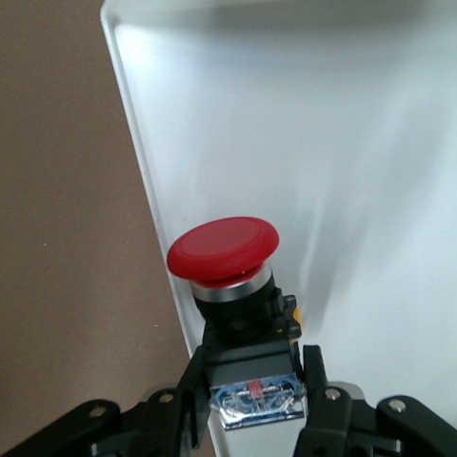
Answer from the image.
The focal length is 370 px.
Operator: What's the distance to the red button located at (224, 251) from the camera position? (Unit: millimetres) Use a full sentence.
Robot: The red button located at (224, 251) is at a depth of 131 millimetres.
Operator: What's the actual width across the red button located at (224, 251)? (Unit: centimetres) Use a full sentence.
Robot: The red button located at (224, 251) is roughly 4.2 centimetres across.
